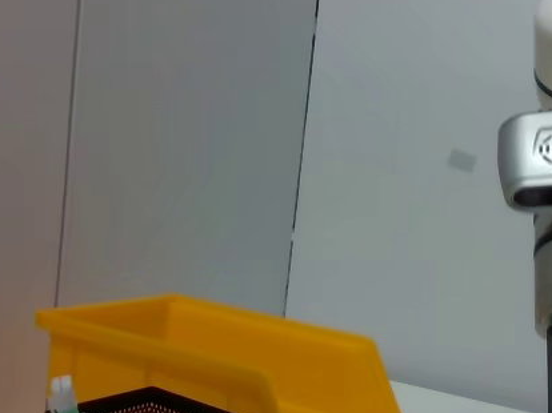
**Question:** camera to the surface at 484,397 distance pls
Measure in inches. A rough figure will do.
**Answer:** about 36 inches

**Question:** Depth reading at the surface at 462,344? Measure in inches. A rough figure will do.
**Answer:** about 36 inches

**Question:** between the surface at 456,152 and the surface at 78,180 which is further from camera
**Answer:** the surface at 456,152

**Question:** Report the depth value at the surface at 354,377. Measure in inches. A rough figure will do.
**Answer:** about 22 inches

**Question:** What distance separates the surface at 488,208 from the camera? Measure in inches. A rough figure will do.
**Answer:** about 36 inches

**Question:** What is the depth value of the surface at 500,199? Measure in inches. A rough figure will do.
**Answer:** about 36 inches

